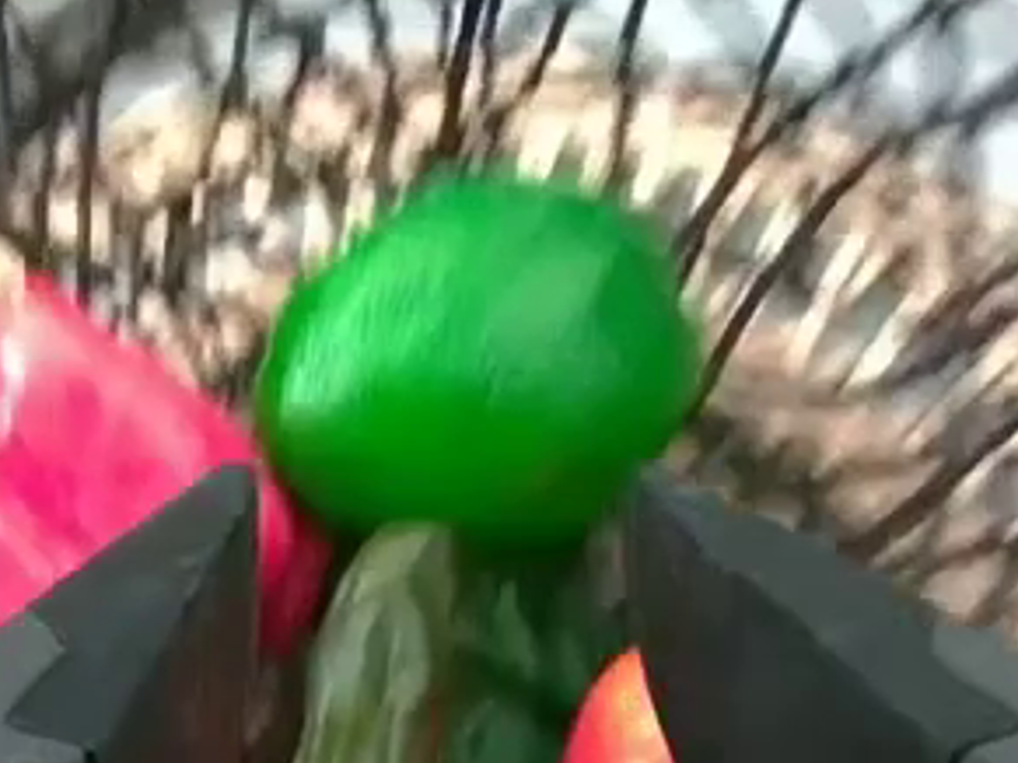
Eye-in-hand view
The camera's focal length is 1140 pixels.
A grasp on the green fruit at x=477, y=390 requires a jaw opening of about 74 millimetres.
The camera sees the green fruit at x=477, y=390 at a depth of 181 millimetres.
